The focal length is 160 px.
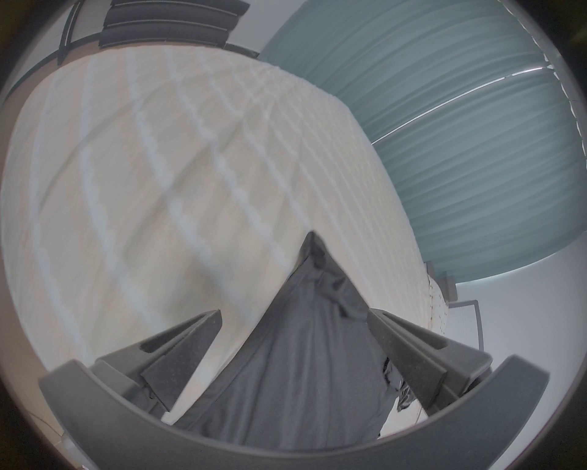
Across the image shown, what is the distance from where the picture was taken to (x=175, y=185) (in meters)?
0.14

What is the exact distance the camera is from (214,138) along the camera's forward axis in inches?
7.09

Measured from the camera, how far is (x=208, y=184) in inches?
6.47

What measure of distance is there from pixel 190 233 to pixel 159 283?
0.184 feet

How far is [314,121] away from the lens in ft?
1.34

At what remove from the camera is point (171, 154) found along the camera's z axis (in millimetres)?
139

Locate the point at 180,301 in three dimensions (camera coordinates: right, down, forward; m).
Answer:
(-0.103, 0.060, 0.120)

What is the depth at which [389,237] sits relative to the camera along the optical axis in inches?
21.35

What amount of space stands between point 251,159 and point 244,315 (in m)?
0.20

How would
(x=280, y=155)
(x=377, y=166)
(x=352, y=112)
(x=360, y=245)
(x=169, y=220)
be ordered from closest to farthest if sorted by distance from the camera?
(x=169, y=220), (x=280, y=155), (x=360, y=245), (x=377, y=166), (x=352, y=112)

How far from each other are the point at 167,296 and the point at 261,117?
316mm

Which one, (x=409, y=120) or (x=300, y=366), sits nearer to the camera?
(x=300, y=366)

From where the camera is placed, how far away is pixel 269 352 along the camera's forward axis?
0.504ft

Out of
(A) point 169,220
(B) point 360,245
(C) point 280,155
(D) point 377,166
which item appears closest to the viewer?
(A) point 169,220

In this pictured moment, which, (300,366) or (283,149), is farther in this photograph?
(283,149)

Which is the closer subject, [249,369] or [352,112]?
[249,369]

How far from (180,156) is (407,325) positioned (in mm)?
242

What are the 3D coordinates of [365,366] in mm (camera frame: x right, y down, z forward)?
(153, 278, 257)

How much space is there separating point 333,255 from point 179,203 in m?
0.24

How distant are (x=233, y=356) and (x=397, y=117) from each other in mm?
1613

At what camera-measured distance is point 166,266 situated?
12.0cm

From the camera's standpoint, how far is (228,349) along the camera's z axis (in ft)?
0.43

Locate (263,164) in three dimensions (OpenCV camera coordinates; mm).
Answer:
(-45, -107, 227)
